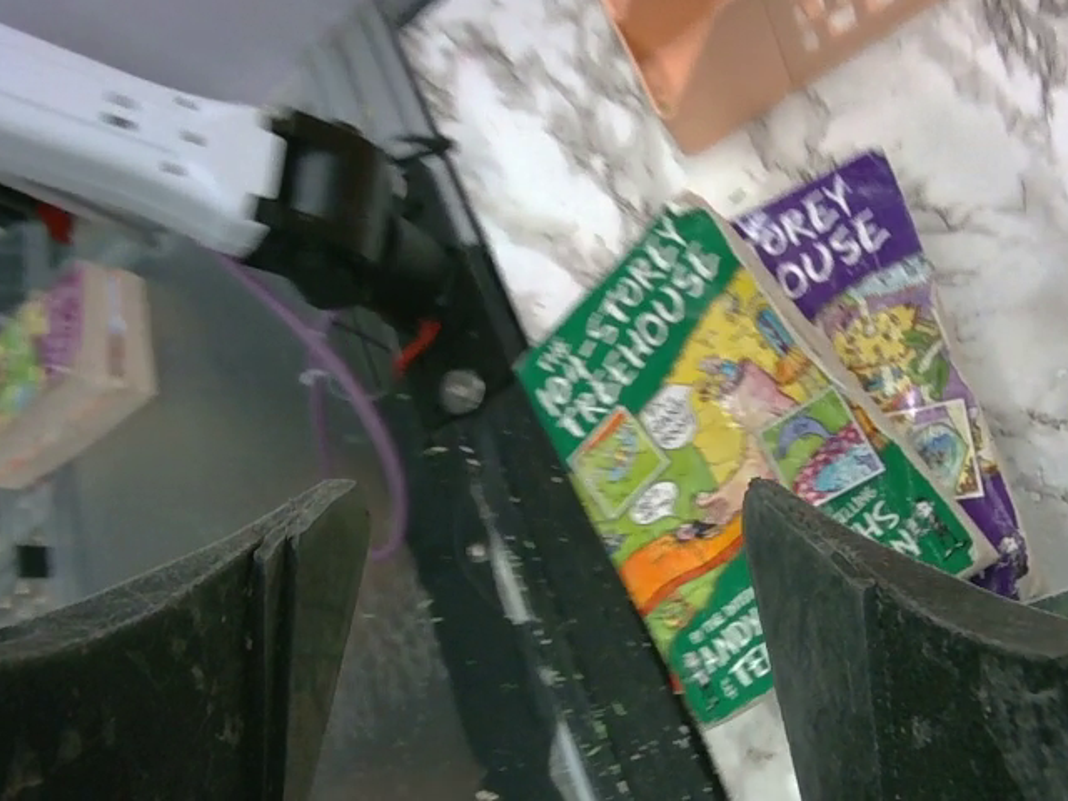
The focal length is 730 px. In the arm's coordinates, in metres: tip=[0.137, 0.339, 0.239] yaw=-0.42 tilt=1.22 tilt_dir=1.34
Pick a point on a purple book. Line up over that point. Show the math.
Purple book: at (835, 241)
Spot straight below the gripper: (788, 569)
Error right in the picture: about 0.044 m
Error up in the picture: about 0.138 m
Picture right, in the arm's axes = (cos(yaw), sin(yaw)) = (cos(-0.42), sin(-0.42)) = (0.913, -0.408)
Picture up, in the arm's axes = (-sin(yaw), cos(yaw)) = (0.408, 0.913)
Move = error right * picture right + error up * picture up = 0.044 * (0.913, -0.408) + 0.138 * (0.408, 0.913) = (0.096, 0.108) m
Goal = tip + move = (0.137, 0.339) + (0.096, 0.108) = (0.233, 0.447) m
Length of the move = sqrt(0.096^2 + 0.108^2) = 0.144 m
Lined up before the move (within 0.02 m)? 0.144 >= 0.02, so no
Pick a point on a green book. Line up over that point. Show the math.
Green book: at (693, 404)
Spot straight below the gripper: (788, 569)
Error right in the picture: about -0.021 m
Error up in the picture: about 0.066 m
Picture right, in the arm's axes = (cos(yaw), sin(yaw)) = (cos(-0.42), sin(-0.42)) = (0.913, -0.408)
Picture up, in the arm's axes = (-sin(yaw), cos(yaw)) = (0.408, 0.913)
Move = error right * picture right + error up * picture up = -0.021 * (0.913, -0.408) + 0.066 * (0.408, 0.913) = (0.008, 0.069) m
Goal = tip + move = (0.137, 0.339) + (0.008, 0.069) = (0.145, 0.408) m
Length of the move = sqrt(0.008^2 + 0.069^2) = 0.069 m
Lined up before the move (within 0.02 m)? 0.069 >= 0.02, so no
